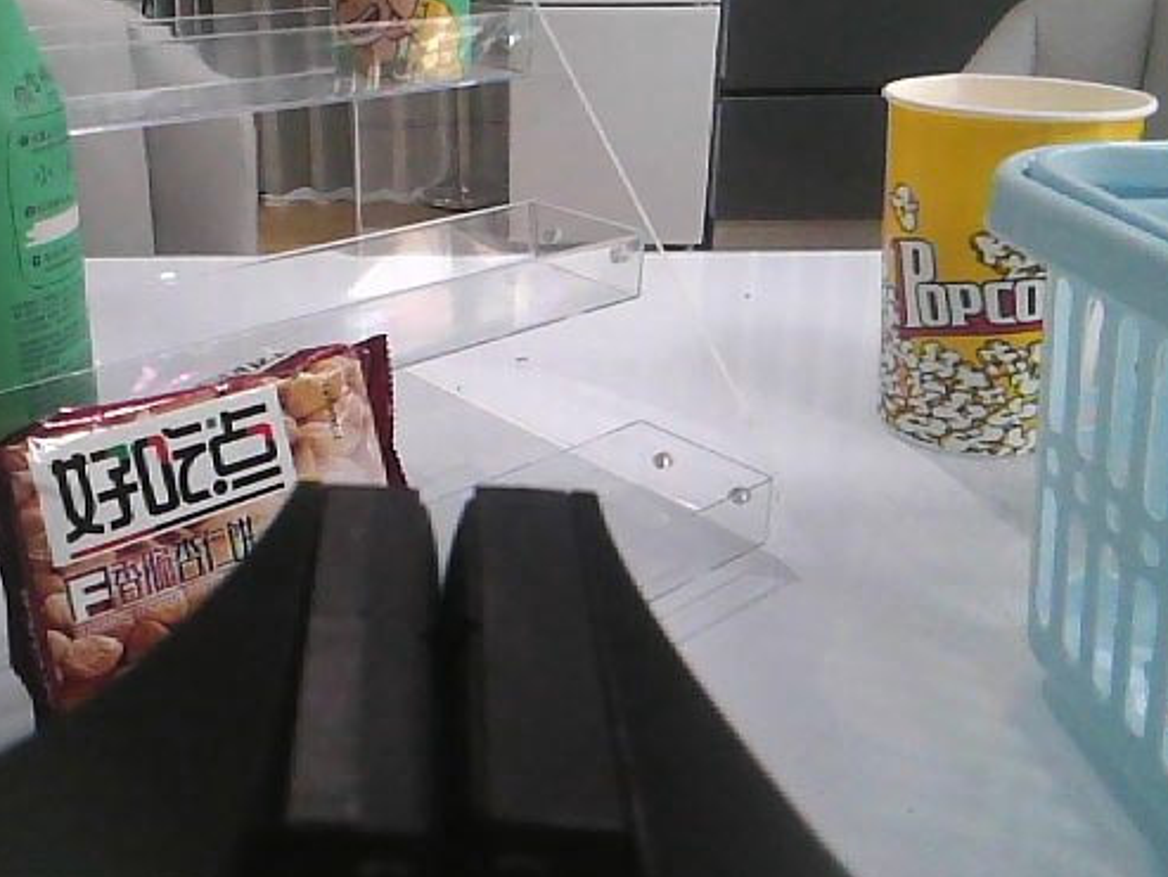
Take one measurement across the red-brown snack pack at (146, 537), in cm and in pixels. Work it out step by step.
True span: about 13.0 cm
Edges: (3, 577), (398, 467)
Span in pixels = sqrt((398 - 3)^2 + (577 - 467)^2) = 410 px
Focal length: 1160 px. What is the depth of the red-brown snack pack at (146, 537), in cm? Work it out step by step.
Distance = focal length * true span / span in pixels = 1160 * 13.0 / 410 = 36.8 cm
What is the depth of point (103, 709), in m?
0.07
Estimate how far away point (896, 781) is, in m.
0.38
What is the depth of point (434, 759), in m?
0.08
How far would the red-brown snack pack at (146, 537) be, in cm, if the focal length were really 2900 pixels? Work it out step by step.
Distance = focal length * true span / span in pixels = 2900 * 13.0 / 410 = 92.0 cm
